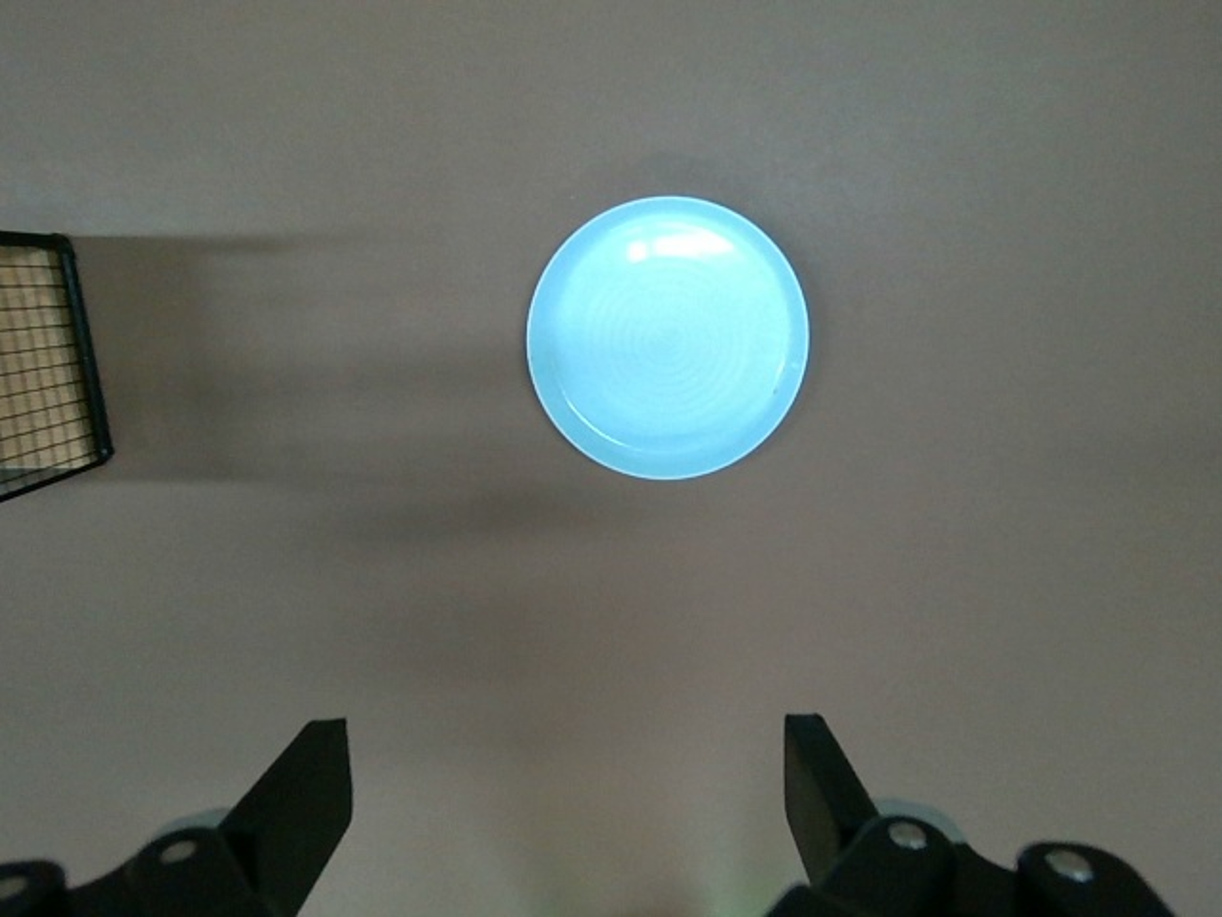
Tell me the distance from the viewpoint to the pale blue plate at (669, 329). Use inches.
approx. 19.6 inches

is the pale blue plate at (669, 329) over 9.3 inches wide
no

